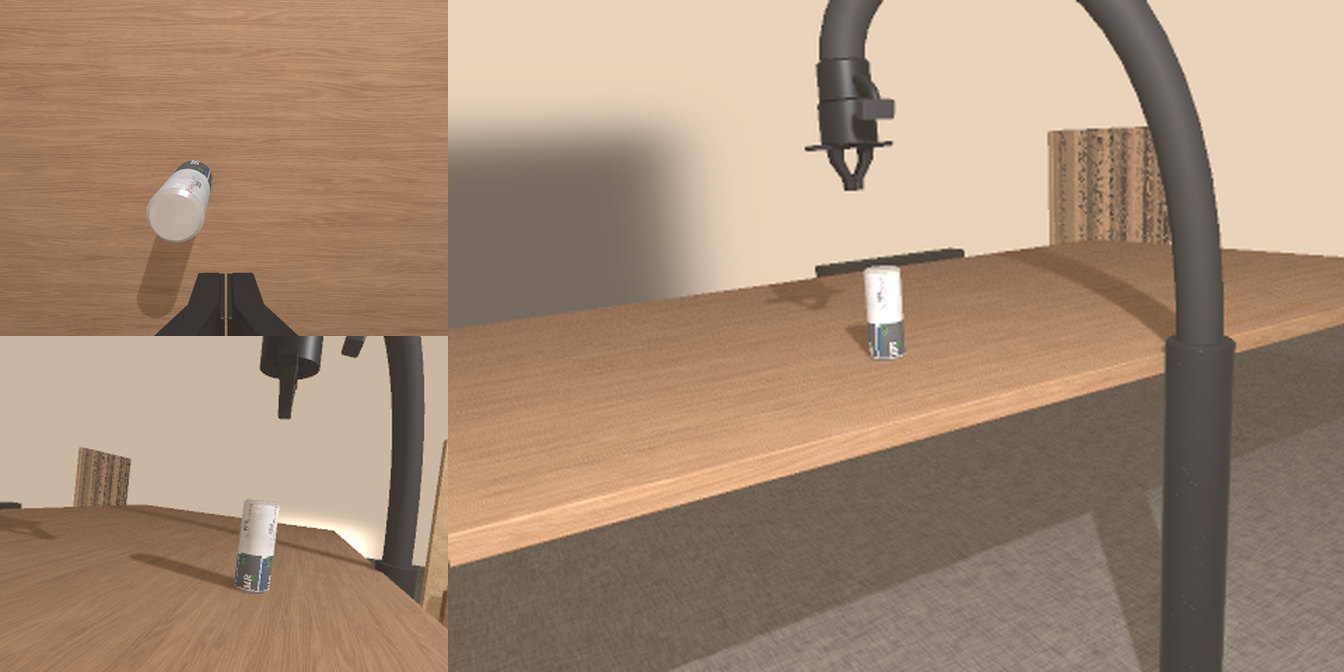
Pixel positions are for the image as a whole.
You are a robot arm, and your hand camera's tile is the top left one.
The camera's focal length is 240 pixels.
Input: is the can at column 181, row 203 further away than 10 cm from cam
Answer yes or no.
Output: yes
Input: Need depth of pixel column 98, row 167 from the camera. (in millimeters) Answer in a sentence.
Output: The distance from the camera to pixel column 98, row 167 is 346 mm.
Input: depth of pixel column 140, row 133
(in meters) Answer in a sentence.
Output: Along the camera's viewing axis, pixel column 140, row 133 is 0.334 m out.
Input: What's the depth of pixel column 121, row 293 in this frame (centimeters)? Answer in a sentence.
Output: From the lens, pixel column 121, row 293 is about 39.3 cm away.
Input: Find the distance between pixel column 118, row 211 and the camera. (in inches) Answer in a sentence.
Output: The estimated depth of pixel column 118, row 211 from the camera is 14.2 in.
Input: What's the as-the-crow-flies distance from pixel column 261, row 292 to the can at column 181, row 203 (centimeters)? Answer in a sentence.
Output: In the real scene, pixel column 261, row 292 and the can at column 181, row 203 are separated by 26.3 cm, point to point.
